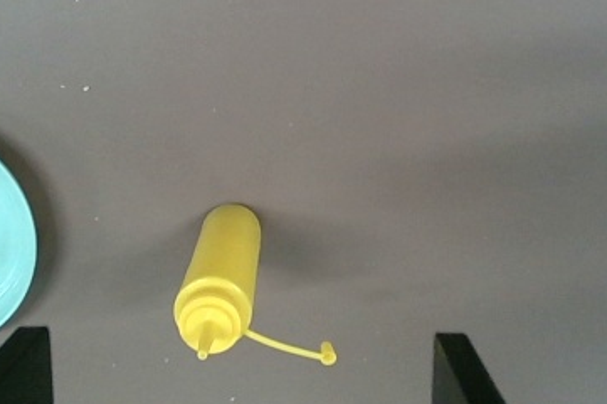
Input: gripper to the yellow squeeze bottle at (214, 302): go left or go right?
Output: left
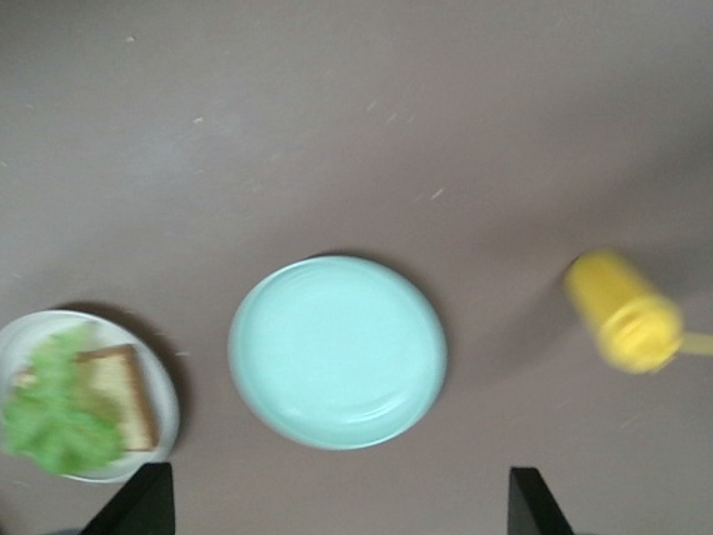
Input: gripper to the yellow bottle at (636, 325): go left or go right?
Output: right
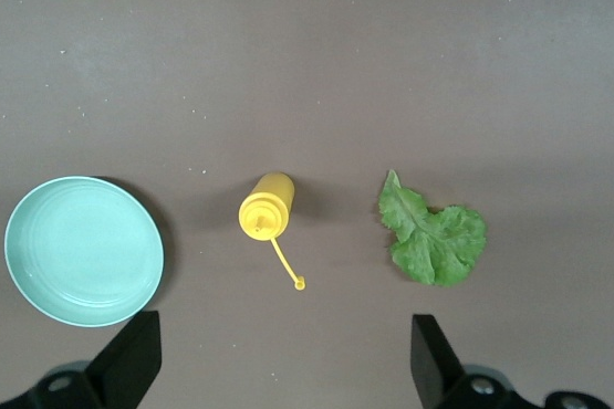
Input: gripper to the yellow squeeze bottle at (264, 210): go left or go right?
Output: left
